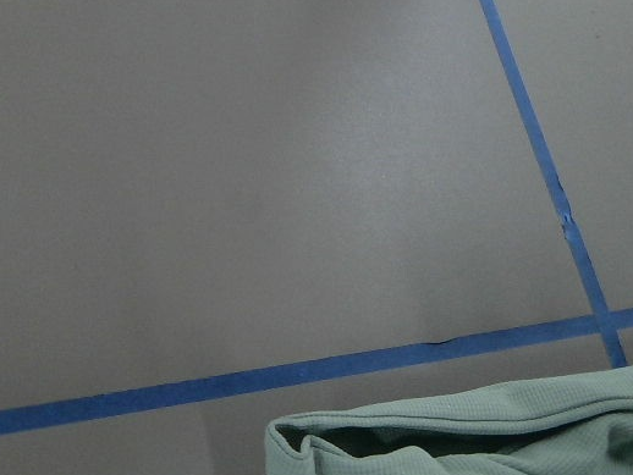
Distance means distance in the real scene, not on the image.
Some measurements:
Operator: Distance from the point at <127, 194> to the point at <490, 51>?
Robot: 23.8 centimeters
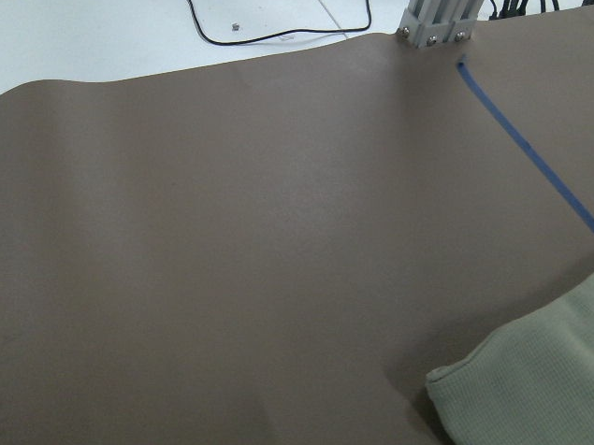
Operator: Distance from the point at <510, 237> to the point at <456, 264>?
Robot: 4.9 centimeters
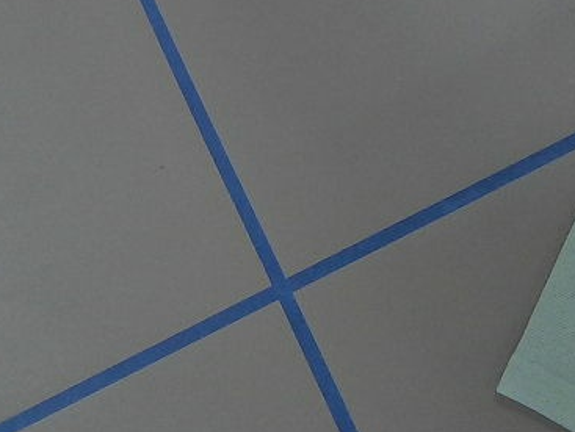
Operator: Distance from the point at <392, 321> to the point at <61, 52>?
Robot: 30.4 centimeters
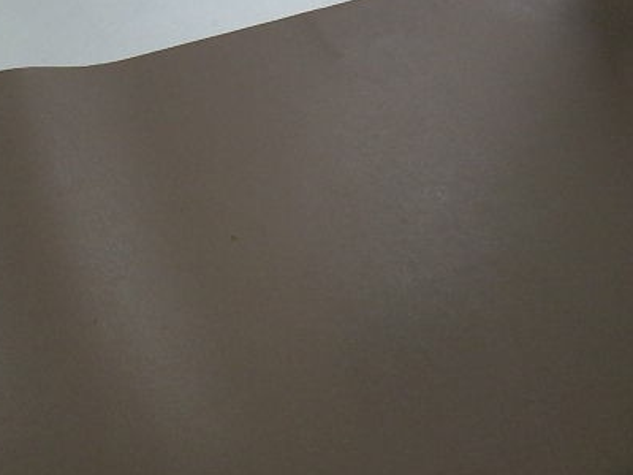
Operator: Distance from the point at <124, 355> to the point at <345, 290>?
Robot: 8.6 centimeters
